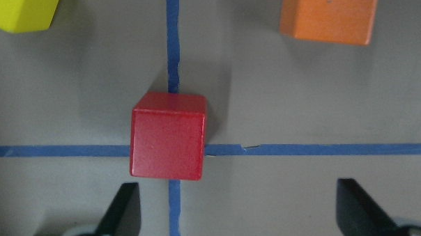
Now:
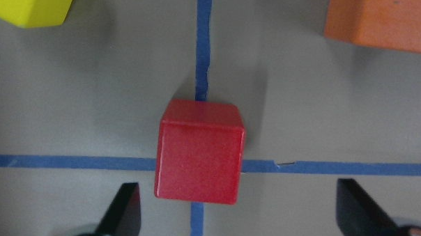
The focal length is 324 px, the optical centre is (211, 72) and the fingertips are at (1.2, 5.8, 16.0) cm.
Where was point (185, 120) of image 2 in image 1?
[153, 108]
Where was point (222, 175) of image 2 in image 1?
[187, 155]
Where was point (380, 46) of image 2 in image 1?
[318, 40]
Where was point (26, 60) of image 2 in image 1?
[17, 61]
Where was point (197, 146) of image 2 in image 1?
[164, 130]
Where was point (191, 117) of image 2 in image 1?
[159, 105]
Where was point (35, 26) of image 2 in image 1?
[23, 31]
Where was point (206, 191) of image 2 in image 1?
[174, 169]
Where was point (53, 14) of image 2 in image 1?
[39, 21]
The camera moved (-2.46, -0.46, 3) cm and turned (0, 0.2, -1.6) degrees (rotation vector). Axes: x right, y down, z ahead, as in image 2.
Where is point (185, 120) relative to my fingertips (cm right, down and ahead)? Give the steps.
Same point in image 1: (153, 108)
Lens distortion: small
Without the rotation = (153, 108) rotated by (0, -0.2, 1.6) degrees = (151, 106)
Shift in x = 151 - 185 = -34 px
Pixels from centre = 151 - 211 = -60 px
Depth = (focal length * move right - pixels from centre * move ahead) / shift = (324 * (-2.46) - (-60) * 3) / (-34) = (-797.04 - (-180)) / (-34) = -617.04 / (-34) = 18.1 cm
Right of the camera = (x - centre x) * depth / focal length = (185 - 211) * 18.1 / 324 = -1.5 cm
Down from the camera = (y - centre y) * depth / focal length = (120 - 72) * 18.1 / 324 = 2.7 cm
From the fingertips = (right, down, depth) - fingertips = (-1.5, 2.7, 18.1) - (1.2, 5.8, 16.0) = (-2.7, -3.1, 2.1) cm
Would closing now pinch that exact spot? no
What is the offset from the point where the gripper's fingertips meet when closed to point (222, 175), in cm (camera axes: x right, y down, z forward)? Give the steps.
Same point in image 1: (187, 155)
Lens distortion: small
Without the rotation = (187, 155) rotated by (0, -0.2, 1.6) degrees = (184, 154)
Shift in x = 184 - 222 = -38 px
Pixels from centre = 184 - 211 = -27 px
Depth = (focal length * move right - pixels from centre * move ahead) / shift = (324 * (-2.46) - (-27) * 3) / (-38) = (-797.04 - (-81)) / (-38) = -716.04 / (-38) = 18.8 cm
Right of the camera = (x - centre x) * depth / focal length = (222 - 211) * 18.8 / 324 = 0.6 cm
Down from the camera = (y - centre y) * depth / focal length = (175 - 72) * 18.8 / 324 = 6.0 cm
From the fingertips = (right, down, depth) - fingertips = (0.6, 6.0, 18.8) - (1.2, 5.8, 16.0) = (-0.6, 0.2, 2.8) cm
Would closing now pinch that exact spot? no
